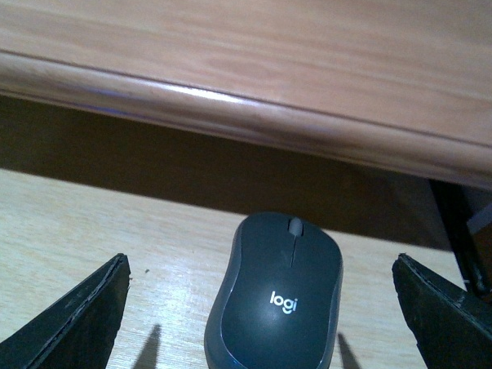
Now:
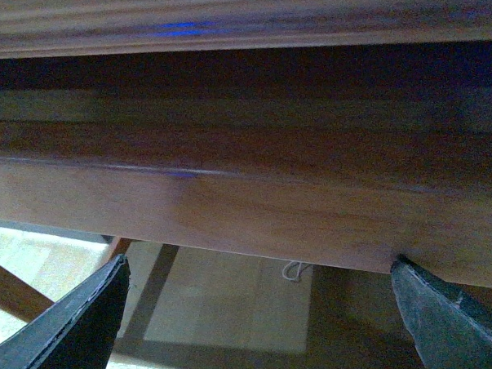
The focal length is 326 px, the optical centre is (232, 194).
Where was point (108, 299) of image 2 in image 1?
on the gripper
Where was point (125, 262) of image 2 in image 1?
on the gripper
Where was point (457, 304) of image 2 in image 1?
on the gripper
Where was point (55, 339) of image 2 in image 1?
on the gripper
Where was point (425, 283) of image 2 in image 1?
on the gripper
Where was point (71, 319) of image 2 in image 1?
on the gripper
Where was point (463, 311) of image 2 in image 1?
on the gripper
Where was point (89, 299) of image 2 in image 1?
on the gripper
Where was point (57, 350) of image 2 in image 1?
on the gripper
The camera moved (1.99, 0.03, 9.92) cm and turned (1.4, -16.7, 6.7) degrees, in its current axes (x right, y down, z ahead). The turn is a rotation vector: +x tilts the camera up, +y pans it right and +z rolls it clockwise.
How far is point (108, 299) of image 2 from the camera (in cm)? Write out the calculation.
Same point in image 1: it moves with the camera, so can't triangulate
Depth ≈ 8.5 cm
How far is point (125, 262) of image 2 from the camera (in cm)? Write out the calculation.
Same point in image 1: it moves with the camera, so can't triangulate
Depth ≈ 9.7 cm
